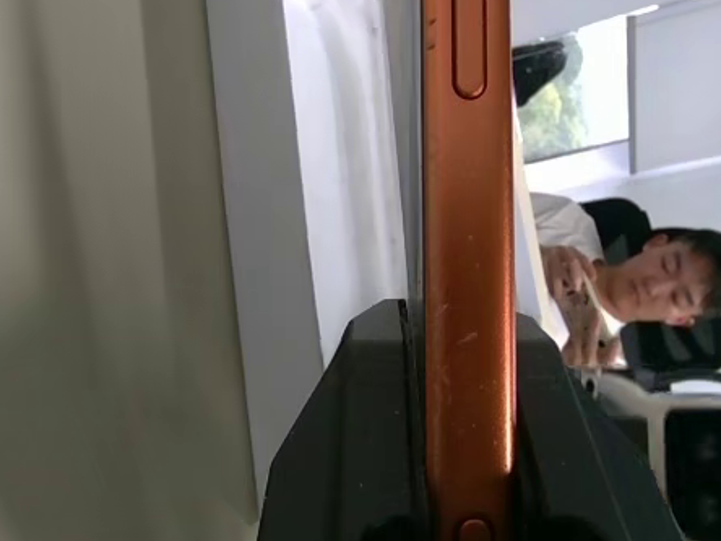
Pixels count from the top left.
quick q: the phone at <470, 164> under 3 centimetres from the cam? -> no
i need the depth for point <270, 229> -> Roughly 0.163 metres.
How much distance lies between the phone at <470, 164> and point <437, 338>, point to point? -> Looks like 0.017 metres.
